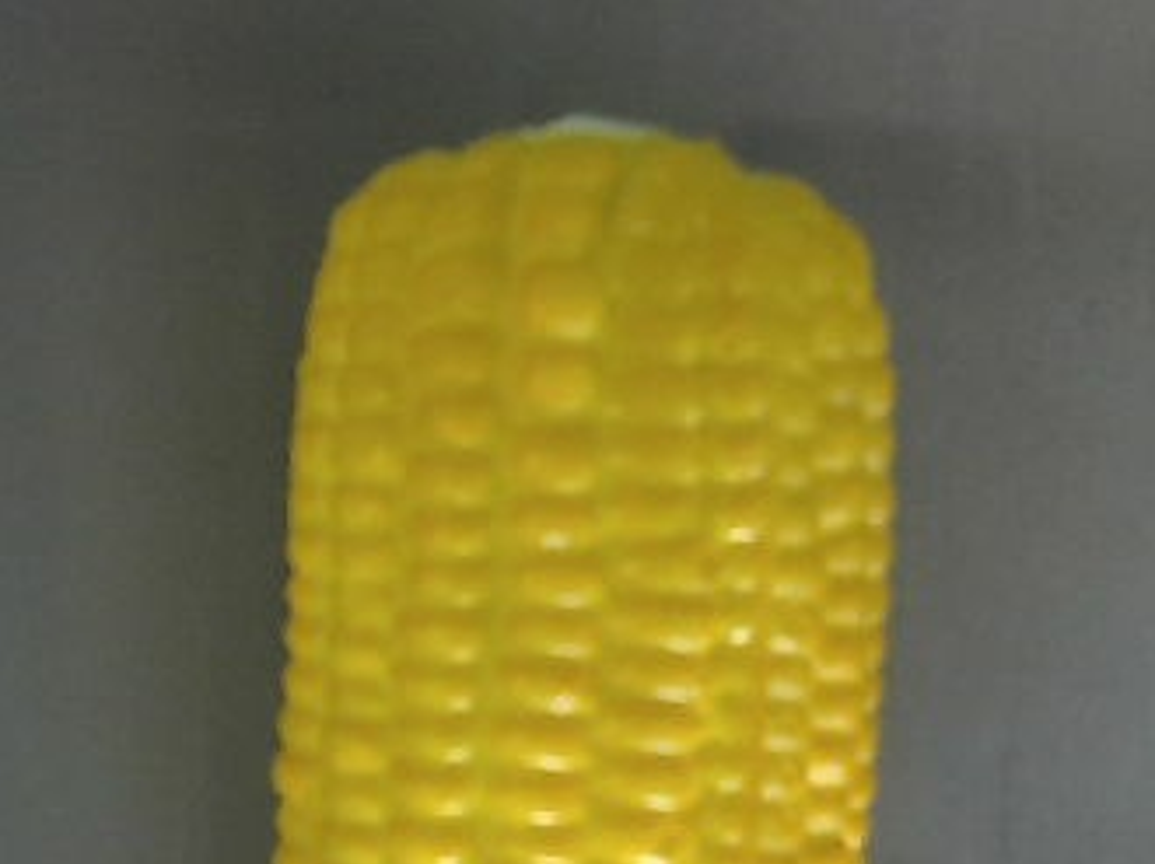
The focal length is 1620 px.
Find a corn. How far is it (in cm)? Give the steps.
Position in the image: (593, 438)
Edges: (277, 781), (868, 810)
Size in pixels = √((868 - 277)² + (810 - 781)²) = 592 px
Real size ≈ 4.8 cm
Depth = focal length · real size / size in pixels = 1620 · 4.8 / 592 = 13.1 cm
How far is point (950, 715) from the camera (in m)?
0.166
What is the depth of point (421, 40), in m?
0.163
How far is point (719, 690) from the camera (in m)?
0.122
